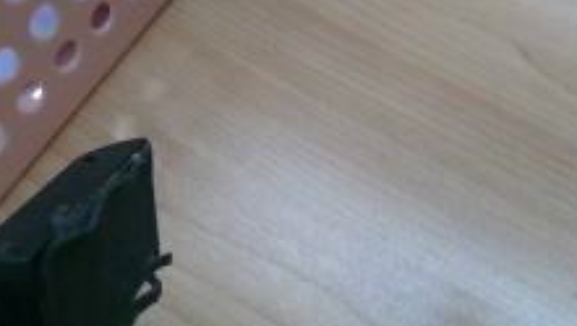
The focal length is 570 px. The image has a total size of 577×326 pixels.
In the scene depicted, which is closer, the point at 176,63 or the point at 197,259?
the point at 197,259

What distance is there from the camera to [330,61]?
182 millimetres

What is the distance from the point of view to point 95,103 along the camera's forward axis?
0.597 feet

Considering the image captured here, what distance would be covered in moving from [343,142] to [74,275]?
110 millimetres

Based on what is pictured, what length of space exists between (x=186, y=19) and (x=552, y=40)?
0.400 feet

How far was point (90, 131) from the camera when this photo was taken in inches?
7.00

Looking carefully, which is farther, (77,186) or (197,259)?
(197,259)

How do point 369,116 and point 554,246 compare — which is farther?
point 369,116

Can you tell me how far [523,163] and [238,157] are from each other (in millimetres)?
84

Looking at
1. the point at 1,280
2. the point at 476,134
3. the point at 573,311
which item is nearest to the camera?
the point at 1,280

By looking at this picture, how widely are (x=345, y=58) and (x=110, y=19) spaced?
0.073 meters

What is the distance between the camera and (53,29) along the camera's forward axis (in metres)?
0.151

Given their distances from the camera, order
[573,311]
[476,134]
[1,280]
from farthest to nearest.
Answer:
[476,134] > [573,311] > [1,280]

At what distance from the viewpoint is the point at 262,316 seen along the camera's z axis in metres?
0.152

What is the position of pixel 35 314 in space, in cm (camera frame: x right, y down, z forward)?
(-2.8, 1.7, 6.6)

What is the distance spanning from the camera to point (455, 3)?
0.187m

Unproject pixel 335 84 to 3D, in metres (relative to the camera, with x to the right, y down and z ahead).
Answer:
(0.015, -0.025, 0.178)

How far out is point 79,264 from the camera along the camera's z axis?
0.072 meters

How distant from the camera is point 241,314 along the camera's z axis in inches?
6.00

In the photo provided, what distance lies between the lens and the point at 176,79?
183 millimetres

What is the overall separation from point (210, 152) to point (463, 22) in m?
0.094

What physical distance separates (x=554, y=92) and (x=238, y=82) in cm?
10.0

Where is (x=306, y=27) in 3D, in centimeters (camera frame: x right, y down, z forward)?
(0.6, -4.6, 18.8)
